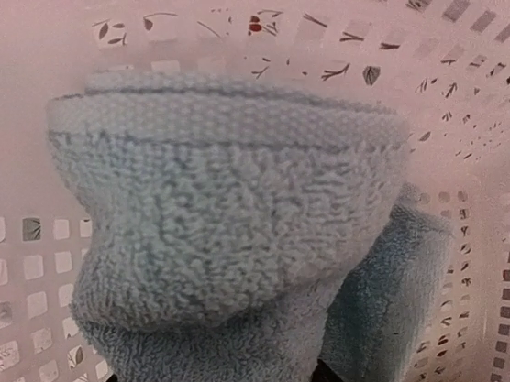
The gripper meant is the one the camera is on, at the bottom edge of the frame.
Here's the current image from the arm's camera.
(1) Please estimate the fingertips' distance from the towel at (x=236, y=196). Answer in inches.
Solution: The gap is 2.6 inches.
